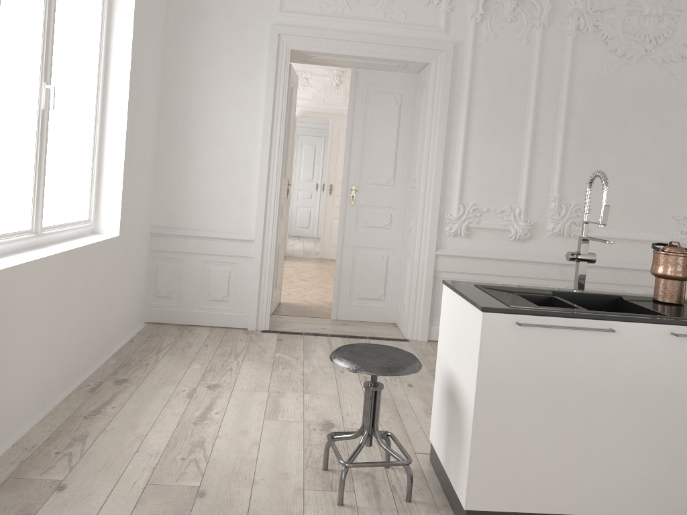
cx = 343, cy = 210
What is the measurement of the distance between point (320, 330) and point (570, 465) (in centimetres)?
316

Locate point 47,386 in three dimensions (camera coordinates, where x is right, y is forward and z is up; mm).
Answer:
(-1549, 3108, -926)

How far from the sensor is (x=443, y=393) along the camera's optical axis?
8.83 feet

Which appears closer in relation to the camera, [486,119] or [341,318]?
[486,119]

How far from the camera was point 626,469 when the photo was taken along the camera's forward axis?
230cm

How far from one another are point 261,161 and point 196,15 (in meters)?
1.33

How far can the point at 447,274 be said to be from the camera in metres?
5.20

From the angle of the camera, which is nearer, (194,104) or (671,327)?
(671,327)

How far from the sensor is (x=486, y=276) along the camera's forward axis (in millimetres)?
5224

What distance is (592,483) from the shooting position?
2292 mm

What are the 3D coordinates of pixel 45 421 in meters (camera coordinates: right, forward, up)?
(-1.49, 2.97, -1.06)

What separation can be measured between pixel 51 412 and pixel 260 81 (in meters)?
3.01

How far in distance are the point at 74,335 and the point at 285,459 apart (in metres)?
1.50

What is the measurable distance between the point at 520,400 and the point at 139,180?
3317mm

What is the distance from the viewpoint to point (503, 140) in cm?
519

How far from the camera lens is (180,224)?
5.03 meters

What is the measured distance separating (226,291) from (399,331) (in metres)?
1.63

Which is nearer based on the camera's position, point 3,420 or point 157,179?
point 3,420

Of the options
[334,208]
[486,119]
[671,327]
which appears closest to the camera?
[671,327]

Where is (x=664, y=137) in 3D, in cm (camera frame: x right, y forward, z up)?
(286, 528, 65)

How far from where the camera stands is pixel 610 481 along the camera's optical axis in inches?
90.4

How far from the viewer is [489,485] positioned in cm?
227

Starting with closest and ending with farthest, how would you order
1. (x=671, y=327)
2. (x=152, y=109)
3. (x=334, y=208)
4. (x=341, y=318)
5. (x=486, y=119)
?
(x=671, y=327), (x=152, y=109), (x=486, y=119), (x=341, y=318), (x=334, y=208)
